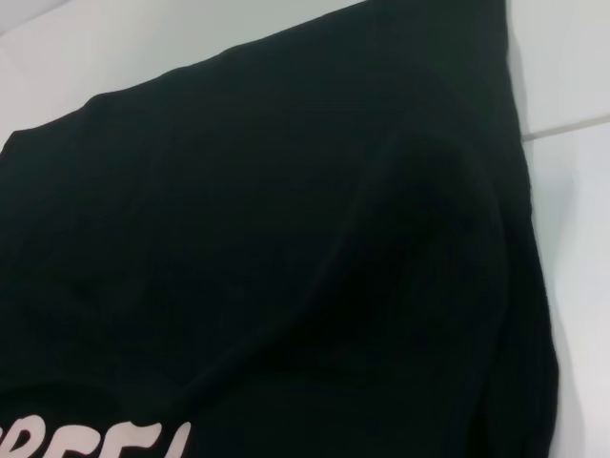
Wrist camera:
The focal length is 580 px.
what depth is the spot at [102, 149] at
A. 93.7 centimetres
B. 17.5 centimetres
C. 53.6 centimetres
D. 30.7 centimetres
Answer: C
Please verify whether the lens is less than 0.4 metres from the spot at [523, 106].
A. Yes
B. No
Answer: A
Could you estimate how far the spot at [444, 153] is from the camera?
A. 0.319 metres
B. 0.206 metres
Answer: A
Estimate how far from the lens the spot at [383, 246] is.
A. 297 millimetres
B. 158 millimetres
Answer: A
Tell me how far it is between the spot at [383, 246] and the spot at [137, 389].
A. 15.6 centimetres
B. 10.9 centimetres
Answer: A
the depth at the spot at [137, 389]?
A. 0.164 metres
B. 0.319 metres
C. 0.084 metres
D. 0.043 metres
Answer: B
